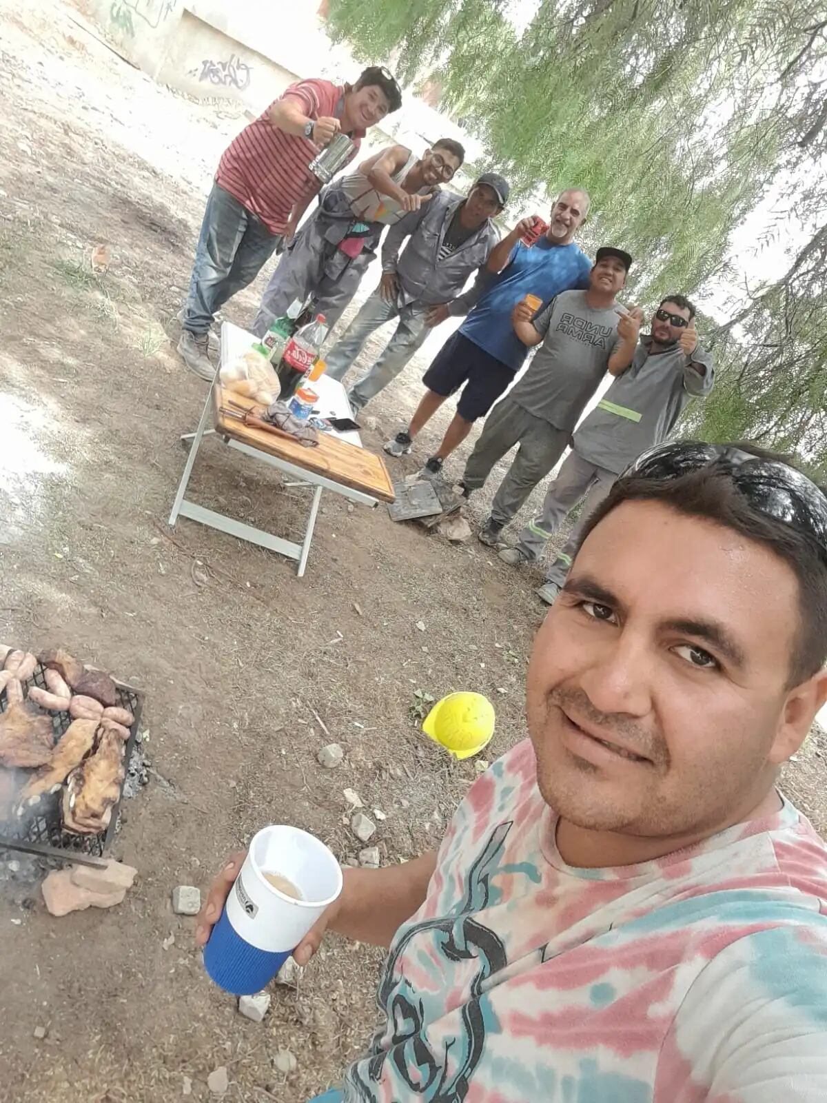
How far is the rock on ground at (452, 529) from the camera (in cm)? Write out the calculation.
Edge pixels: (436, 529), (471, 529)
Physical size ≈ 22.1 cm
Apparent size = 471 - 436 = 35 px
Focal length ≈ 740 px
Depth = focal length * physical size / apparent size = 740 * 22.1 / 35 = 467.3 cm
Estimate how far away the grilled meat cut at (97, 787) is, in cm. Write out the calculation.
Edge pixels: (113, 728), (78, 834)
Physical size ≈ 30.4 cm
Apparent size = sqrt((113 - 78)^2 + (834 - 728)^2) = 112 px
Depth = focal length * physical size / apparent size = 740 * 30.4 / 112 = 200.9 cm
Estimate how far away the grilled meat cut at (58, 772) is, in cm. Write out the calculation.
Edge pixels: (89, 719), (20, 814)
Physical size ≈ 32.5 cm
Apparent size = sqrt((89 - 20)^2 + (814 - 719)^2) = 117 px
Depth = focal length * physical size / apparent size = 740 * 32.5 / 117 = 205.6 cm
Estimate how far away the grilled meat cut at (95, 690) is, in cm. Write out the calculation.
Edge pixels: (74, 685), (117, 704)
Physical size ≈ 14.5 cm
Apparent size = sqrt((117 - 74)^2 + (704 - 685)^2) = 47 px
Depth = focal length * physical size / apparent size = 740 * 14.5 / 47 = 228.3 cm
